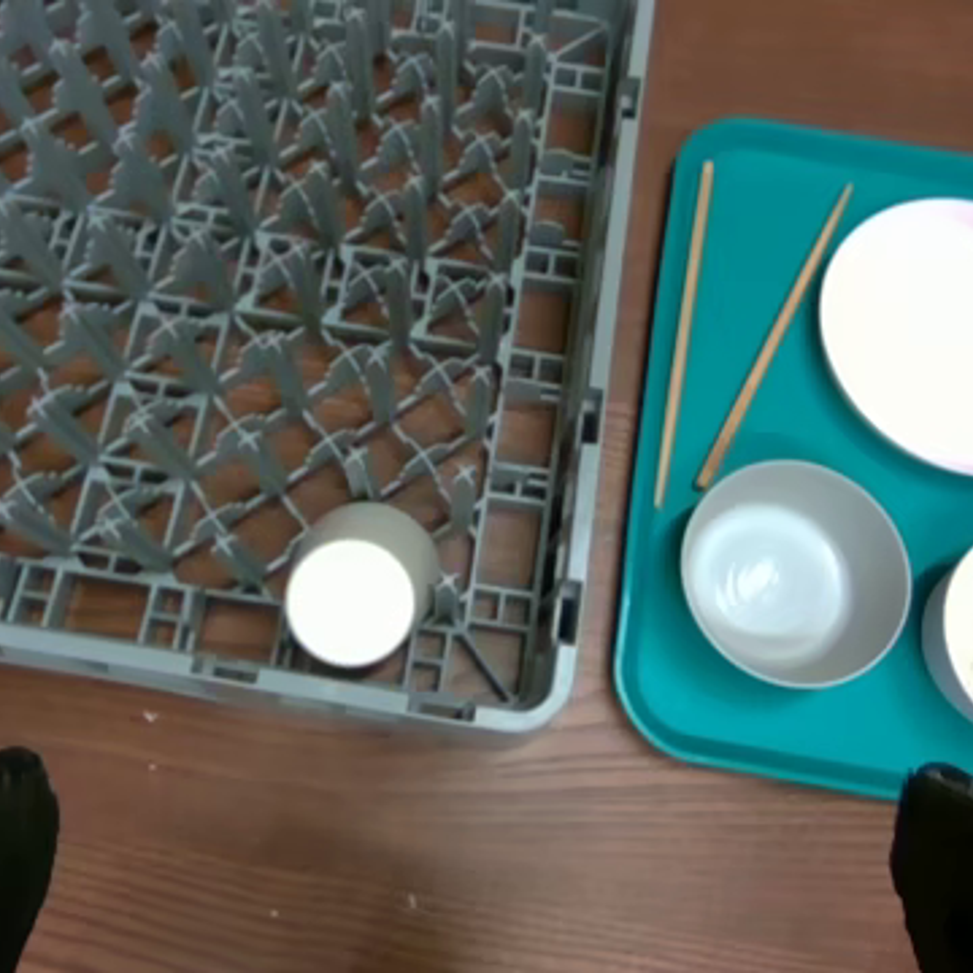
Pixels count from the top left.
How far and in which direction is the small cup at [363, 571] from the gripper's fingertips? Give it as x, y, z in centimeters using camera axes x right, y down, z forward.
(-4.8, 0.2, 28.4)
